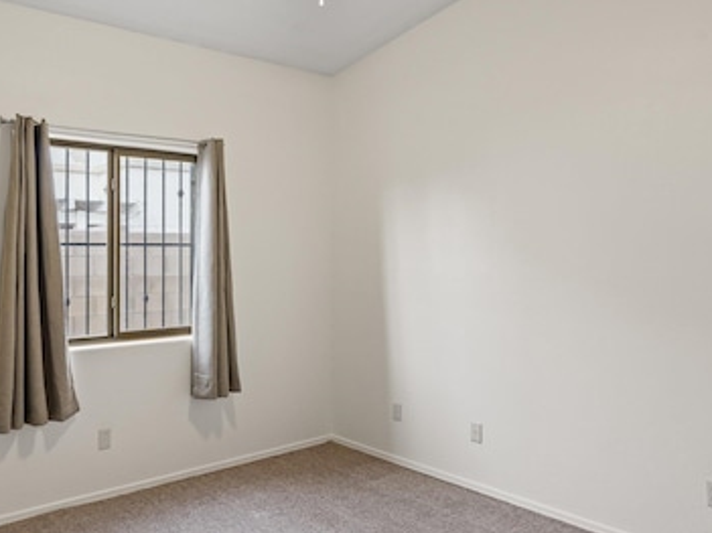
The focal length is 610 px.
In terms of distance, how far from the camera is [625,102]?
3.11m

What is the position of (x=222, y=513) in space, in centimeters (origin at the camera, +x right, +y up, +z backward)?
(-73, -132, -323)

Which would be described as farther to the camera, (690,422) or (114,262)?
(114,262)

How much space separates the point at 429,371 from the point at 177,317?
1.64 meters

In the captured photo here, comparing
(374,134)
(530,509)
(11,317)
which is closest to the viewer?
(11,317)

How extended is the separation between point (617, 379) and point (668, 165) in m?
1.04

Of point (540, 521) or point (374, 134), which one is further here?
point (374, 134)

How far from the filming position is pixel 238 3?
339cm

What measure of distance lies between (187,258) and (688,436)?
2857 millimetres

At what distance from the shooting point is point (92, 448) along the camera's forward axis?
3312 mm

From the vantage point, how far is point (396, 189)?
4143 mm

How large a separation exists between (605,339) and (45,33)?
10.9ft

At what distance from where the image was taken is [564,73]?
10.9 ft

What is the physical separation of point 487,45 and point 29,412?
322 cm

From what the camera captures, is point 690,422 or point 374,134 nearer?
point 690,422

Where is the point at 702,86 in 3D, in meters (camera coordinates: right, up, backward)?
(1.50, 0.80, -2.86)

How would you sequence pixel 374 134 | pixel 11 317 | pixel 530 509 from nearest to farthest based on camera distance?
pixel 11 317, pixel 530 509, pixel 374 134

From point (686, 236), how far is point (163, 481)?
3079mm

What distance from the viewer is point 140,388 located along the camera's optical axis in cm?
353

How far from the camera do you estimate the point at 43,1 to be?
119 inches

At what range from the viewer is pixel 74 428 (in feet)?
10.6

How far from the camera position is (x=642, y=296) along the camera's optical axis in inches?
120

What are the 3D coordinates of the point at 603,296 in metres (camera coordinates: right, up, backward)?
(1.20, -0.15, -3.19)
